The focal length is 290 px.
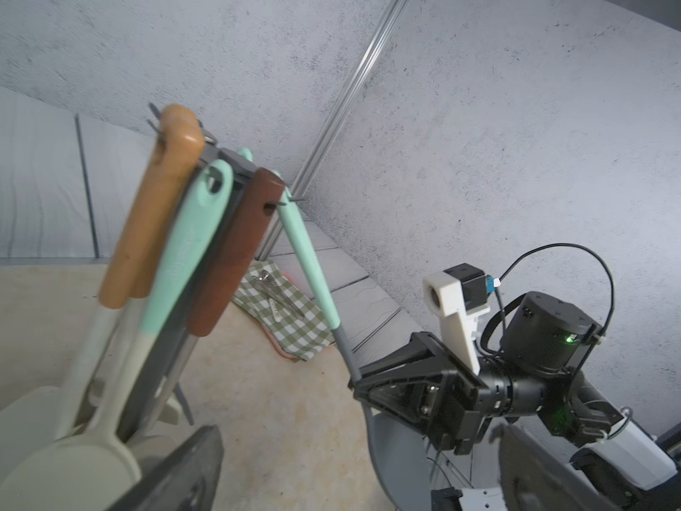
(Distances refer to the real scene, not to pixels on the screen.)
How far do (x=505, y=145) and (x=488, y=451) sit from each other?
0.587m

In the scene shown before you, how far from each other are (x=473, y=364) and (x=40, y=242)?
2.240 ft

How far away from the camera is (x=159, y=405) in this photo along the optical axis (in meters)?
0.240

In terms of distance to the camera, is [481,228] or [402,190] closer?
[481,228]

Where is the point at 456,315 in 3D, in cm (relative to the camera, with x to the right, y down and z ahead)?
(9.9, 4.8, 23.6)

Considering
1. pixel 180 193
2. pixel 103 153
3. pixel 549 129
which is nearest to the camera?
pixel 180 193

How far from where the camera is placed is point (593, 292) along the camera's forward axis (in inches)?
22.37

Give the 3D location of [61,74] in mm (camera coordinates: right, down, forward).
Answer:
(-399, -242, 439)

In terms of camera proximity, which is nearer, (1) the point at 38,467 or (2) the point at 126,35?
(1) the point at 38,467

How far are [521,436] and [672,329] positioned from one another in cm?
73.7

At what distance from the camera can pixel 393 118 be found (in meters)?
0.781

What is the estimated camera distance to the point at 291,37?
2.098ft

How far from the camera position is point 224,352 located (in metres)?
0.572

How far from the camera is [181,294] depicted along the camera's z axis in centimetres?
18.7

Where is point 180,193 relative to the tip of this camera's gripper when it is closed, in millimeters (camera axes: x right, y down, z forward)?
(-92, -87, 71)

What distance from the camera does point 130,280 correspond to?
0.602 ft

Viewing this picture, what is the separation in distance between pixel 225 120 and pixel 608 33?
790 mm

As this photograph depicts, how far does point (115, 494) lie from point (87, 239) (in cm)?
48.8

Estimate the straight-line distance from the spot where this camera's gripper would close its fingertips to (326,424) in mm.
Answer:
559

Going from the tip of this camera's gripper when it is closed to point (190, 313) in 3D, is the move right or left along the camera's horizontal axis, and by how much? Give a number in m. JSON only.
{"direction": "left", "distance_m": 0.106}

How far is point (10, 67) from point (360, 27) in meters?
0.669

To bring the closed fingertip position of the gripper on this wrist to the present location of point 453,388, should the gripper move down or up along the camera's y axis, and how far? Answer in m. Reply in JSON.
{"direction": "down", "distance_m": 0.054}

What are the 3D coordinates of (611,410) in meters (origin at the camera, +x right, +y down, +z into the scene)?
(0.287, 0.153, 0.283)

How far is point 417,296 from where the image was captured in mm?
751

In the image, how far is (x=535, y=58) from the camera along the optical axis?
0.623 meters

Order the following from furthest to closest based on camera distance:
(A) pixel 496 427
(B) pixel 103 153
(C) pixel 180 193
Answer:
(B) pixel 103 153 > (A) pixel 496 427 > (C) pixel 180 193
